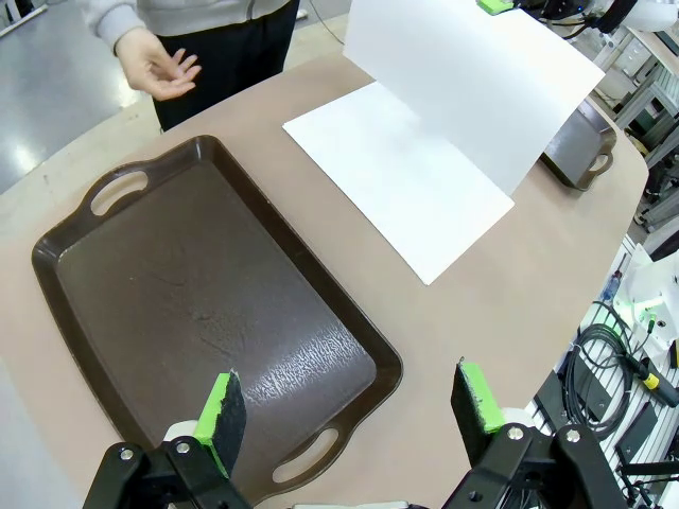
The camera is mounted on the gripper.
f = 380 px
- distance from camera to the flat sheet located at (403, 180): 20 in
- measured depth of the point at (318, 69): 23 in
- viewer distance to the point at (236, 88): 29 in
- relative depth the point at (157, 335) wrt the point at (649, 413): -8 in
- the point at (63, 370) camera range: 14 in
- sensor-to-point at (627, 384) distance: 24 in
